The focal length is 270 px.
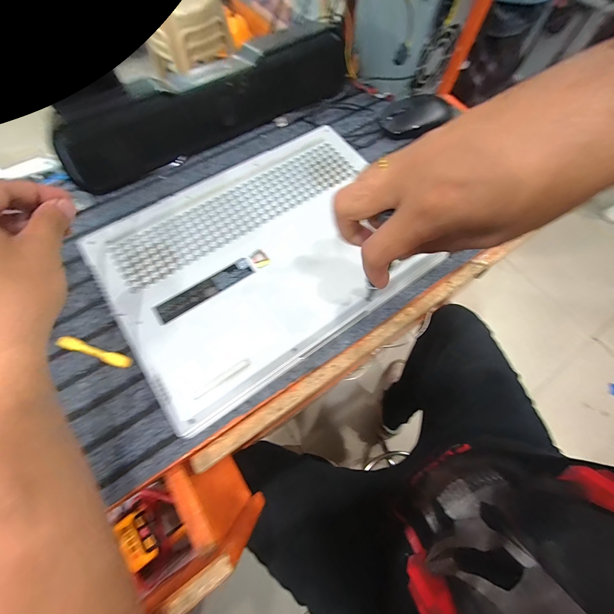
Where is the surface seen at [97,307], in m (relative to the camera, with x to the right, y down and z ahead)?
(-0.240, 0.001, 0.307)

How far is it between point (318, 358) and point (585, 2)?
92.6cm

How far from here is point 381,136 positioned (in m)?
0.410

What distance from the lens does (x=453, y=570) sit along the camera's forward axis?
226 mm

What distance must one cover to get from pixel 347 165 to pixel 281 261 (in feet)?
0.558

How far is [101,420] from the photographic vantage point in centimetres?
26.1

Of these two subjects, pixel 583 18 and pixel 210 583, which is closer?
pixel 210 583

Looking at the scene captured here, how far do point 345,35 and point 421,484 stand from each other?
65.1cm

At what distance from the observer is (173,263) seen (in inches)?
11.69

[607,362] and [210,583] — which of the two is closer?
[210,583]

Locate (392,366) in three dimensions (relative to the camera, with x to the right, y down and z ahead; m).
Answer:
(0.315, 0.220, 0.991)

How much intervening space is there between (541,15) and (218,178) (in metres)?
0.828

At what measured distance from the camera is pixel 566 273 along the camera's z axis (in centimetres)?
116.5

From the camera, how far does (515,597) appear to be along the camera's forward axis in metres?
0.199

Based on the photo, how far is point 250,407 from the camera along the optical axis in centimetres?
27.0

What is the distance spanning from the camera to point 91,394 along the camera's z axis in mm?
271

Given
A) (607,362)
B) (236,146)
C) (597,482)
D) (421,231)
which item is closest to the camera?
(421,231)

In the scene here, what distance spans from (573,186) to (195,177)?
401 mm

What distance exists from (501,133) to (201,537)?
0.366 meters

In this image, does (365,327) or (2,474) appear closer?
(2,474)

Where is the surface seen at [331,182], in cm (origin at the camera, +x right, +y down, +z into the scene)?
(3.1, -16.0, 34.6)

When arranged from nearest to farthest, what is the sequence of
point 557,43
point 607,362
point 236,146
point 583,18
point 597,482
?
1. point 597,482
2. point 236,146
3. point 583,18
4. point 557,43
5. point 607,362

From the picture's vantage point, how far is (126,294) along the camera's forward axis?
0.924ft
